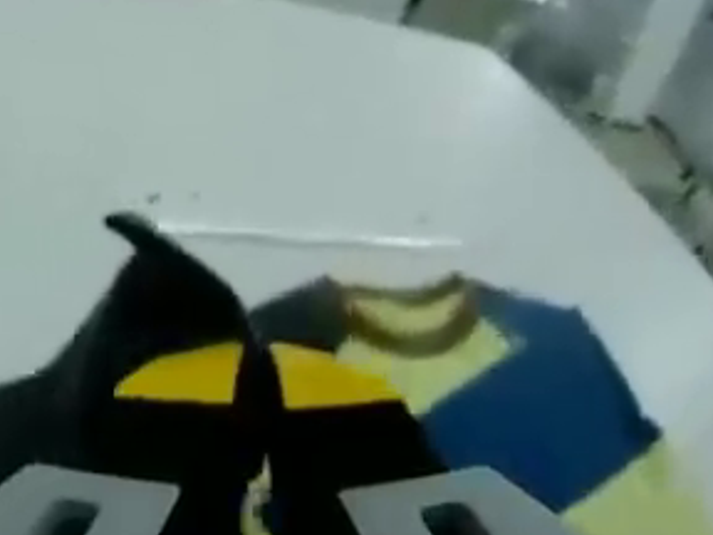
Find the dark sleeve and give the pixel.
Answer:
(159, 286)

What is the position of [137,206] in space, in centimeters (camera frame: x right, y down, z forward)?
(-15.7, -4.0, 35.6)

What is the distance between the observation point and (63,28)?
49.4cm

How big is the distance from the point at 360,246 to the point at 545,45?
270.8 centimetres

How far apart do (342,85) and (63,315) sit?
18.97 inches

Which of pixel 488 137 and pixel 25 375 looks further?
pixel 488 137

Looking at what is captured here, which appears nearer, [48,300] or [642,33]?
[48,300]

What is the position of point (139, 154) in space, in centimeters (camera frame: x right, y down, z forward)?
(-17.6, -8.8, 39.8)

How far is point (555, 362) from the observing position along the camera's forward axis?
1.296 ft

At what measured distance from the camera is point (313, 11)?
0.851 meters

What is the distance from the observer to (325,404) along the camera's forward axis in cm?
9.7

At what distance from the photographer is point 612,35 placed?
2659 millimetres

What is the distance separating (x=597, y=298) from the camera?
495mm

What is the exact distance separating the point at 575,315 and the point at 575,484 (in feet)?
0.548

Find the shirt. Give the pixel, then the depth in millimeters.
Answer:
(531, 409), 352 millimeters

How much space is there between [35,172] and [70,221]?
0.060 m

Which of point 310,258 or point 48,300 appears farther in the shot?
point 310,258

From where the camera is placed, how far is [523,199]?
0.593 metres

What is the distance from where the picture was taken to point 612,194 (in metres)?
0.713
